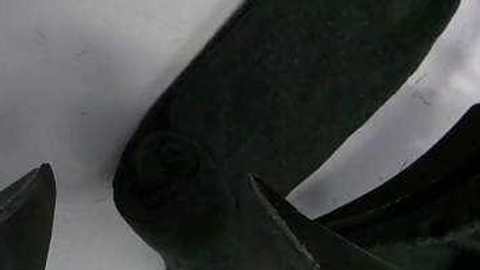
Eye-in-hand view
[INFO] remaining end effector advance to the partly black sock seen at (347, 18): 0.073 m
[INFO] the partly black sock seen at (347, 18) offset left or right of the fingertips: 0.072 m right
